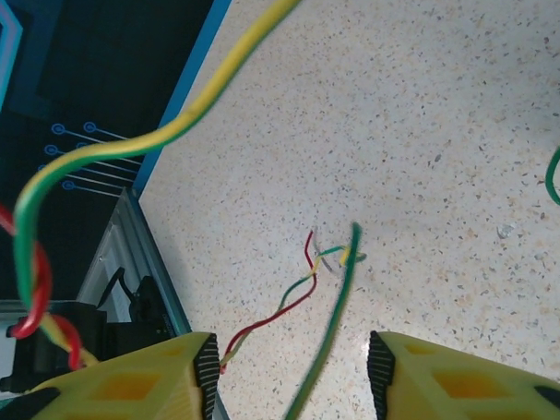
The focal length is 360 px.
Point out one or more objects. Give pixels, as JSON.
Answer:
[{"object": "green cable", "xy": [330, 331]}, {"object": "yellow-green cable", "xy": [166, 133]}]

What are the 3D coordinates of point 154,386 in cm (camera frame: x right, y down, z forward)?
(-2.3, 3.2, 6.6)

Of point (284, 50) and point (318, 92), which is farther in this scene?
point (284, 50)

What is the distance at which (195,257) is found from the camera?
43.4 centimetres

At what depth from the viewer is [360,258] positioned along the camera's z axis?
26.6cm

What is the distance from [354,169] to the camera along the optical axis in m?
0.29

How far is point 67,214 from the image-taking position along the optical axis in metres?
0.63

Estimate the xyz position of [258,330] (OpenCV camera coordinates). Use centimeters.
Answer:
(-1.9, 11.0, 32.9)

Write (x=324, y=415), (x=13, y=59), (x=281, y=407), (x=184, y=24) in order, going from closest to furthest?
(x=324, y=415) < (x=281, y=407) < (x=13, y=59) < (x=184, y=24)

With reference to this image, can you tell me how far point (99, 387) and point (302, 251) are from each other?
0.25 metres

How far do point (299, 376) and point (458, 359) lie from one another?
0.779 ft

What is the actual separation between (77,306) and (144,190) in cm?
24.7

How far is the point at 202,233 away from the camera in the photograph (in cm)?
43.2

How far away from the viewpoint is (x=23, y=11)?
459 millimetres

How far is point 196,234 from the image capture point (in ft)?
1.45

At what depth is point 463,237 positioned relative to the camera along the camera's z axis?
0.22m

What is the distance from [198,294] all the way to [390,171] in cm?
26.1
